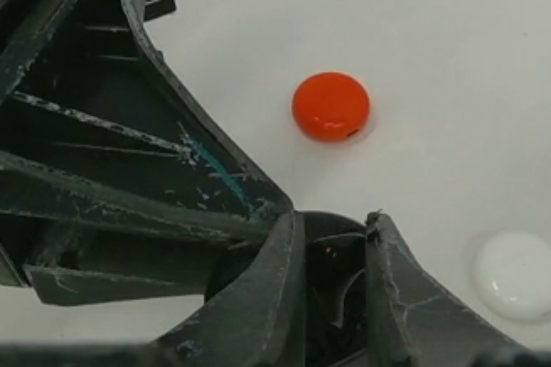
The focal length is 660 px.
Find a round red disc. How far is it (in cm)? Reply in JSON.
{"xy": [329, 108], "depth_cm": 40.5}
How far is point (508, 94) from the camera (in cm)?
43.9
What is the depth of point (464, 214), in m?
0.384
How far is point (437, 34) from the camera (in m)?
0.471
